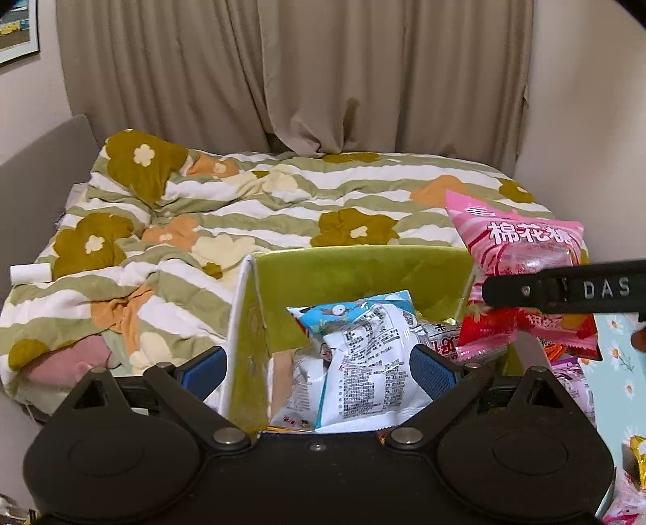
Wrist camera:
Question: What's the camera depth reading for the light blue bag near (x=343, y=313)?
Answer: about 8.3 inches

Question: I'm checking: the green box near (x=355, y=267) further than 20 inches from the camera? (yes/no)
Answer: no

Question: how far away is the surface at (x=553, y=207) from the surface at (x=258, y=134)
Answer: about 53.3 inches

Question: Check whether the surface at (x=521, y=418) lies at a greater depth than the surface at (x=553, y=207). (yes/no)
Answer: no

